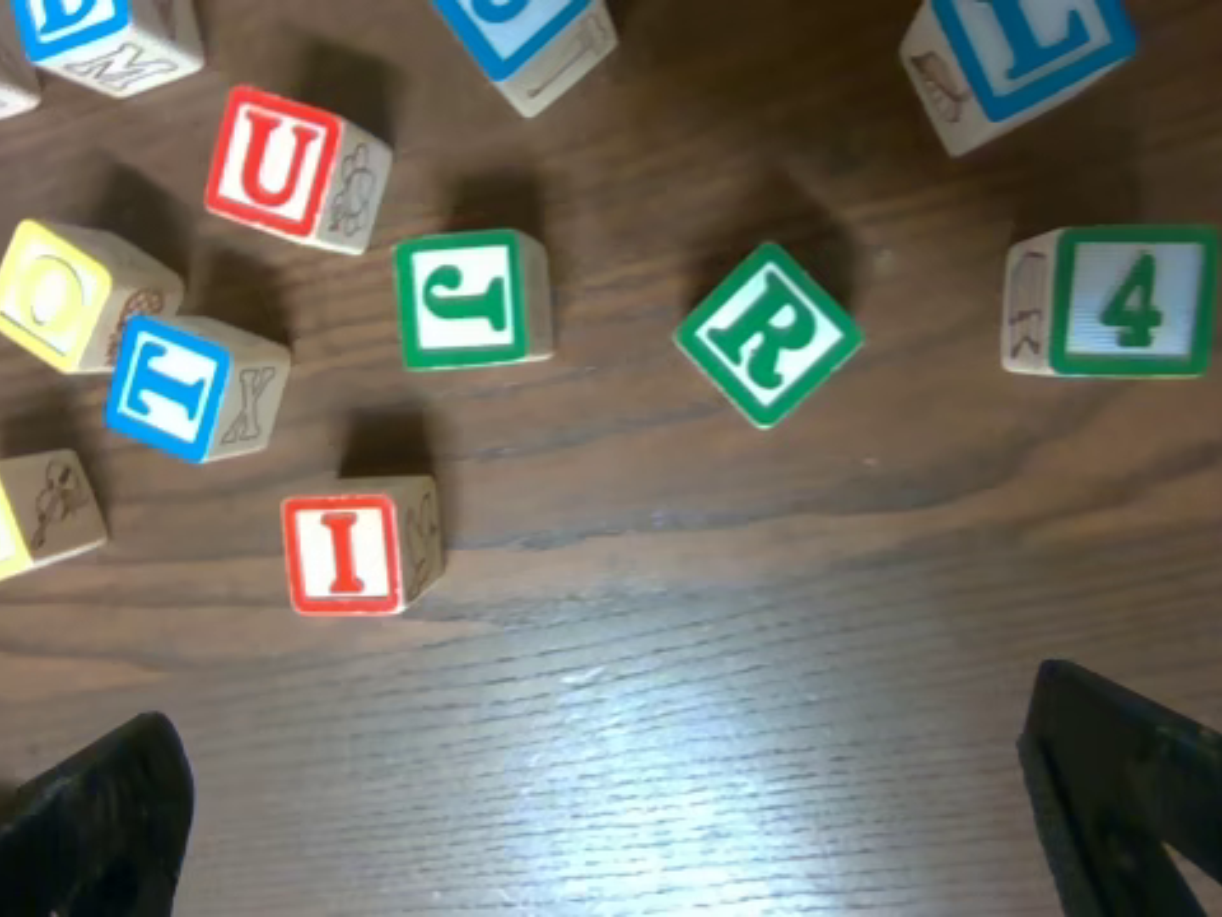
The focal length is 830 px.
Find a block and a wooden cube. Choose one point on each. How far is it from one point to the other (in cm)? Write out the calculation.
Block: at (299, 164), depth ≈ 19.2 cm
Wooden cube: at (6, 518), depth ≈ 21.9 cm
Difference in the image plane ≈ 12.2 cm
Depth difference = 21.9 − 19.2 = 2.7 cm
Straight-line distance = √(difference in the image plane² + depth difference²) = √(12.2² + 2.7²) = 12.5 cm
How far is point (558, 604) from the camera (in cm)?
22.6
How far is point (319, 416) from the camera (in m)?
0.231
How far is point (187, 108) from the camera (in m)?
0.227
